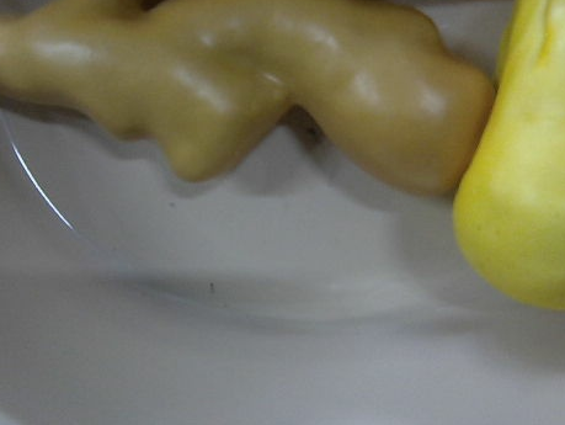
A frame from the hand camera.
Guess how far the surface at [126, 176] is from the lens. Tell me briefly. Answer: About 166 mm.
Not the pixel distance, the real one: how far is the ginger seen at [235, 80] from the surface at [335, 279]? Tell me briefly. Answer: Around 62 mm.
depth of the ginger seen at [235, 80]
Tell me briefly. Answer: 134 mm, roughly.
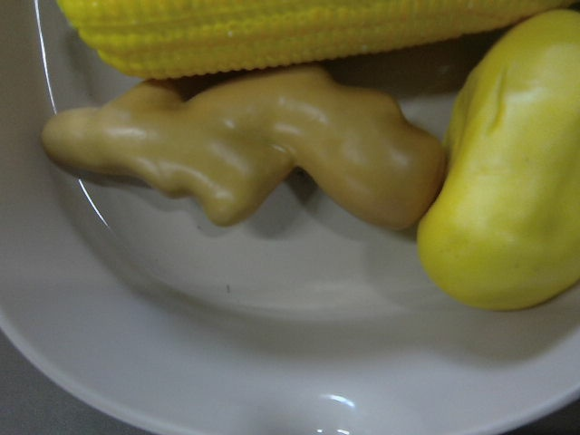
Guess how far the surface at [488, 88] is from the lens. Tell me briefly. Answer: About 116 mm.
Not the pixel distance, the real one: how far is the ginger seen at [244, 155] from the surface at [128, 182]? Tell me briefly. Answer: Around 59 mm.
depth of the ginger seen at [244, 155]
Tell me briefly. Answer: 129 mm, roughly.
